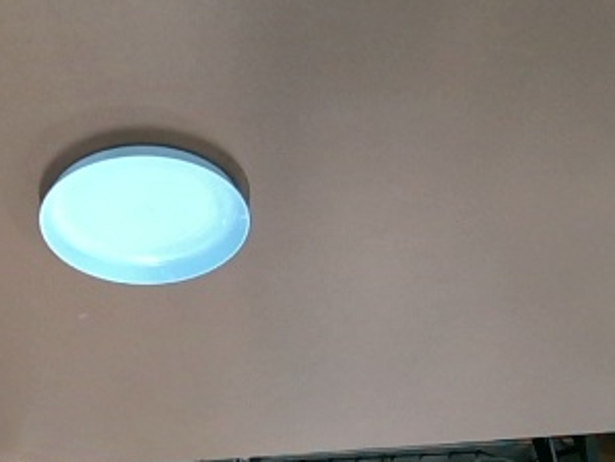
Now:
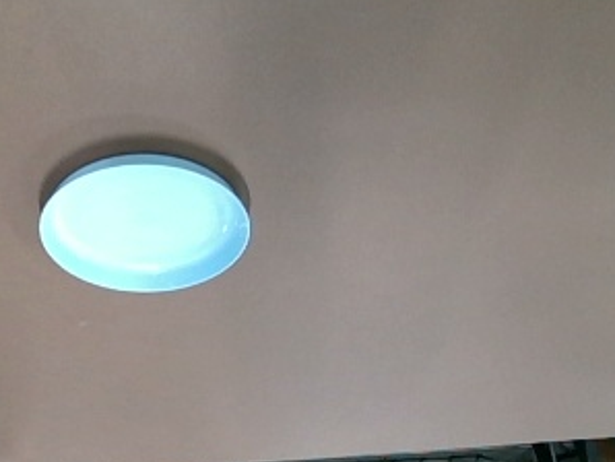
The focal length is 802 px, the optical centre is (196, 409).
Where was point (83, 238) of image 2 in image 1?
[83, 230]
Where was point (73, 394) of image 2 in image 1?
[73, 387]
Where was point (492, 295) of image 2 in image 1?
[491, 289]
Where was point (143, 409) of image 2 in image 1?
[143, 402]
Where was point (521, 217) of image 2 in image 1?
[520, 210]
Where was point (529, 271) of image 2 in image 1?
[528, 264]
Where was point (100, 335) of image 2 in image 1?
[99, 327]
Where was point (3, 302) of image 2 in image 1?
[3, 294]
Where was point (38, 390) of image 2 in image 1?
[38, 383]
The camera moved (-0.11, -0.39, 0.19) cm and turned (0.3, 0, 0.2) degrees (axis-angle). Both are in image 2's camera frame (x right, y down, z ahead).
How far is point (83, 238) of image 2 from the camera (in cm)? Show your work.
In image 1: (83, 230)
Lens distortion: small
Corrected for the turn = (83, 230) rotated by (-0.3, 0, -0.2) degrees = (83, 235)
Shift in y = 235 − 238 = -3 px, too small to triangulate
Depth by eye ≈ 73.8 cm
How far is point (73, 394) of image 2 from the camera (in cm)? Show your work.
In image 1: (73, 387)
Lens distortion: small
Corrected for the turn = (73, 387) rotated by (-0.3, 0, -0.2) degrees = (73, 392)
Shift in y = 392 − 394 = -2 px, too small to triangulate
Depth by eye ≈ 104.8 cm
